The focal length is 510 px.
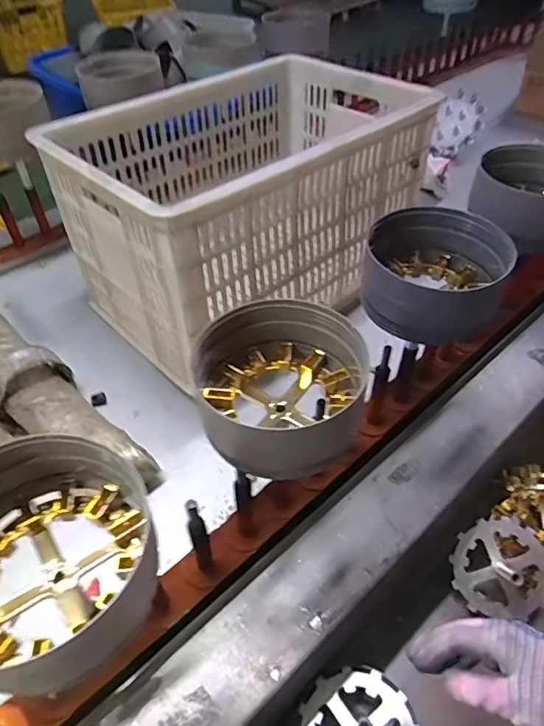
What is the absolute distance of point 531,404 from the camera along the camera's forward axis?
67.5 cm

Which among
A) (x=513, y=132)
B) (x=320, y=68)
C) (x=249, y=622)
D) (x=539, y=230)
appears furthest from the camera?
(x=513, y=132)

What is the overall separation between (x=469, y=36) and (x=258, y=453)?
75.42 inches

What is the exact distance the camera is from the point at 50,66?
6.287 feet

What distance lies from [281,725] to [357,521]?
0.219 m

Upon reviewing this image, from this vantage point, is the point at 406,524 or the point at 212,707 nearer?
the point at 212,707

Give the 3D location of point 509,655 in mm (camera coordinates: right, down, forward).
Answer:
(184, 226, 394)

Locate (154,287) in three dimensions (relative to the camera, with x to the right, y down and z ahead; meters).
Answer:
(-0.136, -0.087, 0.589)

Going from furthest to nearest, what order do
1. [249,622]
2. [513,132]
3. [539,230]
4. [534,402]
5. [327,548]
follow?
[513,132] > [534,402] > [539,230] > [327,548] > [249,622]

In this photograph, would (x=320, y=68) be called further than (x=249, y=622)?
Yes

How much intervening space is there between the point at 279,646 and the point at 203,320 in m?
0.342

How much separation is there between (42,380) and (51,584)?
1.226 ft

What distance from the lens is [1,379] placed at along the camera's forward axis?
2.002ft

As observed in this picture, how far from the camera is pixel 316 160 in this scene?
0.608 metres

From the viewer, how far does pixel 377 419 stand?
24.94 inches

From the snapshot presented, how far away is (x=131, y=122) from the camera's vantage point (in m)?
0.714

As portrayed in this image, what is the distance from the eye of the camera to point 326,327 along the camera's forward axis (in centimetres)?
43.2

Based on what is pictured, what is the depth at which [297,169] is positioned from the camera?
589mm

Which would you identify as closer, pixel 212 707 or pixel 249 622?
pixel 212 707

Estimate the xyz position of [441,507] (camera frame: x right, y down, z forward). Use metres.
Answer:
(0.190, 0.162, 0.571)

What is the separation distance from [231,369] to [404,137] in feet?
1.545

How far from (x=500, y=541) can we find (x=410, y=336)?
35.1 cm

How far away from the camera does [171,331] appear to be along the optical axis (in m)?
0.620
